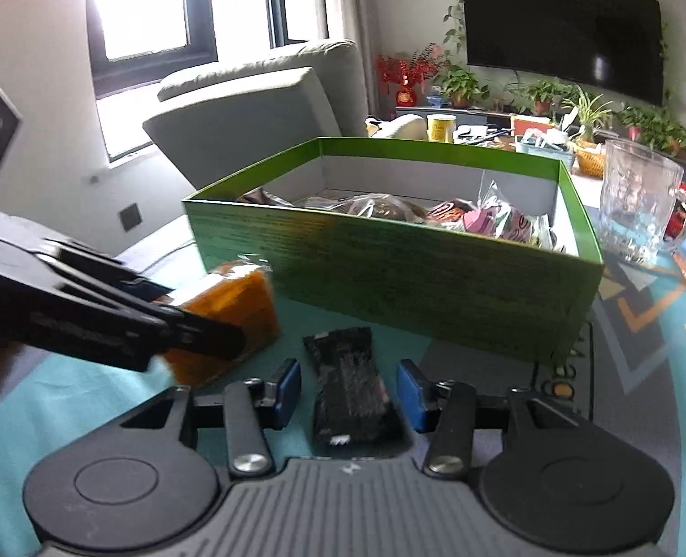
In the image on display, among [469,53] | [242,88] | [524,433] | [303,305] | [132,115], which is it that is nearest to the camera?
[524,433]

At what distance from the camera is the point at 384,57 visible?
7.171 ft

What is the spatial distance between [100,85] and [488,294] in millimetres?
1397

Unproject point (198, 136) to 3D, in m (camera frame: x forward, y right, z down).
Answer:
(0.729, -0.364, -0.360)

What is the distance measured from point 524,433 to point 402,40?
2.788 meters

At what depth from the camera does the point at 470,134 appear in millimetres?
989

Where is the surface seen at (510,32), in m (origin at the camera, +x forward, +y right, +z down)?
(1.666, 1.181, -1.775)

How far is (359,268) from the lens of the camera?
0.599 ft

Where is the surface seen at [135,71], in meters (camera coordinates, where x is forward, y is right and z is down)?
(0.948, -0.832, -0.834)

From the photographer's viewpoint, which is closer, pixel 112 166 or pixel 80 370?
pixel 80 370

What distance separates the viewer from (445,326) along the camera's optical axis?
0.176 meters

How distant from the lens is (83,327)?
0.255 feet

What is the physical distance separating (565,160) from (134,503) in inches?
39.55

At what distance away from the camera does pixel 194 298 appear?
15.5 centimetres

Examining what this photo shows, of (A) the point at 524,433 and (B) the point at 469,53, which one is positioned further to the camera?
(B) the point at 469,53

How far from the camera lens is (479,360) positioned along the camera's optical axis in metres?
0.166

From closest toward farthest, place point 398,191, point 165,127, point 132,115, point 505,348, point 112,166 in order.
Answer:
1. point 505,348
2. point 398,191
3. point 165,127
4. point 112,166
5. point 132,115

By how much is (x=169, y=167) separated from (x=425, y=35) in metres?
2.080

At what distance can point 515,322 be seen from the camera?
5.97 inches

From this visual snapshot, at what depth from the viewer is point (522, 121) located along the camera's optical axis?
985mm

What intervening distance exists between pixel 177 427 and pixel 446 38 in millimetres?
2721

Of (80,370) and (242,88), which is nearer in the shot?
(80,370)

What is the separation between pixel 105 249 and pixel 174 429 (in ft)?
4.075
